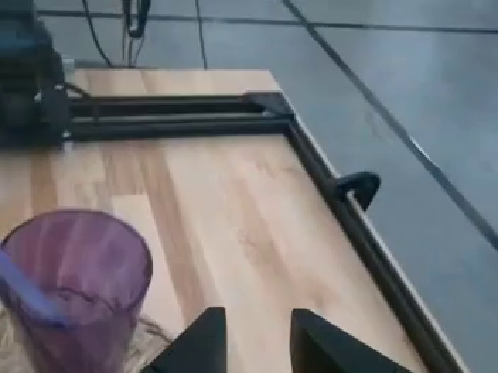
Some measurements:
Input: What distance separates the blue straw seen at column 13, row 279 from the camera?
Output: 242 millimeters
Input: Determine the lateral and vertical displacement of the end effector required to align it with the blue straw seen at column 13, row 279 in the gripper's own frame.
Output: left 119 millimeters and down 44 millimeters
